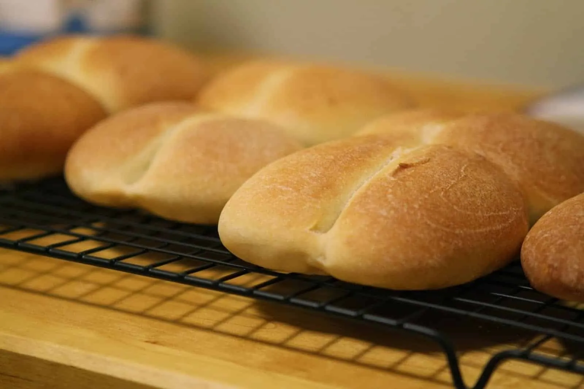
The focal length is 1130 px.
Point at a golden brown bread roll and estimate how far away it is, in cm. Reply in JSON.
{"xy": [377, 215], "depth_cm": 38.3}
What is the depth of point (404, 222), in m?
0.380
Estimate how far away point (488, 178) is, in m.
0.412
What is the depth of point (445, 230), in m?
0.381
